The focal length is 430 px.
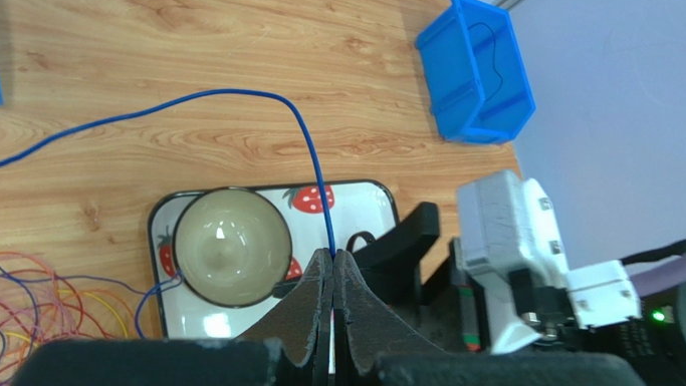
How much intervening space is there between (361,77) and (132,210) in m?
0.42

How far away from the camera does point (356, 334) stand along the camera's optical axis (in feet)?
0.25

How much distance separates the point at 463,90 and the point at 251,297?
1.629 feet

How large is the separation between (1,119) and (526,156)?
36.01 inches

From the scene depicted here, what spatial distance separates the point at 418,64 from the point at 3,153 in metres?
0.66

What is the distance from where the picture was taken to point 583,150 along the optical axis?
33.84 inches

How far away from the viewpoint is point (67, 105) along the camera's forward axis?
0.47m

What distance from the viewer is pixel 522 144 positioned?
37.86 inches

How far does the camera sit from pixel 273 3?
670 mm

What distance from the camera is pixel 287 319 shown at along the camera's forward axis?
8.5 centimetres

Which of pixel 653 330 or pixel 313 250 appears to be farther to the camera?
pixel 313 250

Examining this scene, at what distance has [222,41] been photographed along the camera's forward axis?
1.968ft

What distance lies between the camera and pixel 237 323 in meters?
0.49

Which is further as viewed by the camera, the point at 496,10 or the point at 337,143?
the point at 496,10

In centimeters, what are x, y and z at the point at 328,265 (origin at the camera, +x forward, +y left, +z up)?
(12.5, 0.4, -2.1)

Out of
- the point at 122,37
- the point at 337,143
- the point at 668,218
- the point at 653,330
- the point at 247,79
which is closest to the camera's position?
the point at 653,330

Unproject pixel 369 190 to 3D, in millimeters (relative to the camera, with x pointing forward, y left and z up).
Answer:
(650, -39, 3)
